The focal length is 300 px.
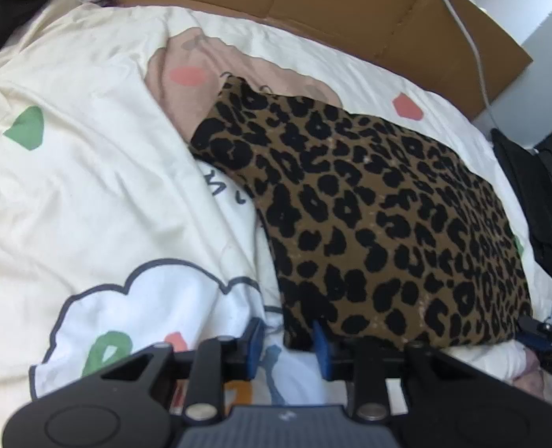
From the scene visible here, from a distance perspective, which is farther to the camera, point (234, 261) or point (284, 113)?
point (284, 113)

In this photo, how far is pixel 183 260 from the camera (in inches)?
5.85

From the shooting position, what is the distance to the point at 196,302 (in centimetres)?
13.8

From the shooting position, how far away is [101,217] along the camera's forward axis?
14.6 cm

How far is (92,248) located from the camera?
136 mm

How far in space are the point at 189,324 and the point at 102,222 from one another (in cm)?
7.7

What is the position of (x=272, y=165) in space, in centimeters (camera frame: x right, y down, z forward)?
(-0.2, -3.7, 18.2)

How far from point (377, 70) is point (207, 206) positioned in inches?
14.68

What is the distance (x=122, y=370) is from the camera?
0.228 feet

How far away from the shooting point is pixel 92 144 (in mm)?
166

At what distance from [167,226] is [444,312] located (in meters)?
0.184

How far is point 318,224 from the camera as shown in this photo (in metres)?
0.170

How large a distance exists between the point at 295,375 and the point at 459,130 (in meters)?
0.438

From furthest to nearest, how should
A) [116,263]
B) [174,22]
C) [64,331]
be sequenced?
1. [174,22]
2. [116,263]
3. [64,331]

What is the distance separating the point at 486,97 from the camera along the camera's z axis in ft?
1.305

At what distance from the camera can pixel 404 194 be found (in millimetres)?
198

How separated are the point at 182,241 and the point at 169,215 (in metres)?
0.019

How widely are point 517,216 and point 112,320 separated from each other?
494 mm

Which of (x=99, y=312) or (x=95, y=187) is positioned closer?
(x=99, y=312)

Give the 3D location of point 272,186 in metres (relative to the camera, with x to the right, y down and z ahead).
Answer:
(-0.002, -0.023, 0.174)

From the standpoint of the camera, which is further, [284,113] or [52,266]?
[284,113]

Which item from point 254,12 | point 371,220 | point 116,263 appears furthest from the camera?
point 254,12

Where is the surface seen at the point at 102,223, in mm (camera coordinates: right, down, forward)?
(-99, -3, 144)
